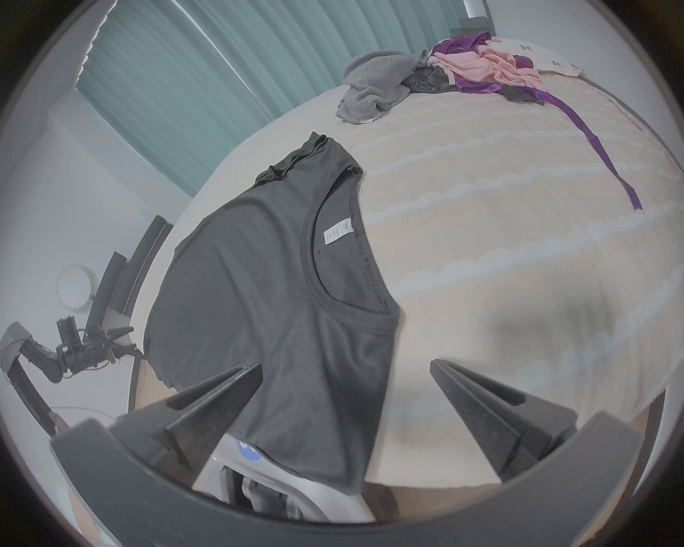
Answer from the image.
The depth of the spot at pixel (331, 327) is 0.14 metres.
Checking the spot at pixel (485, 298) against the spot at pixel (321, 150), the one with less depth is the spot at pixel (485, 298).
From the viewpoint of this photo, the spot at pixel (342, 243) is 0.17 metres away.
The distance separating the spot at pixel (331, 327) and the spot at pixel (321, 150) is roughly 0.29 metres.
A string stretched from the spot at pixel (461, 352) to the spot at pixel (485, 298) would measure 0.04 metres.
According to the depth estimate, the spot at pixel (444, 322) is 0.10 metres from the camera.
